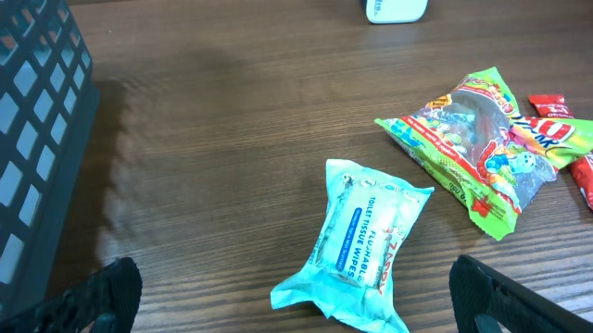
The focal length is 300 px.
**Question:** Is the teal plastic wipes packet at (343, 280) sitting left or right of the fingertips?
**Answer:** My answer: right.

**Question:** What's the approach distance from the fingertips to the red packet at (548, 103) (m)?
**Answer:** That'd be 0.247 m.

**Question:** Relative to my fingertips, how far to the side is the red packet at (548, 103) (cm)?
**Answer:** It's 26.9 cm to the right.

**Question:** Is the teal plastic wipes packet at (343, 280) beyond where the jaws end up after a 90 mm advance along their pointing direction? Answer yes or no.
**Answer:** No

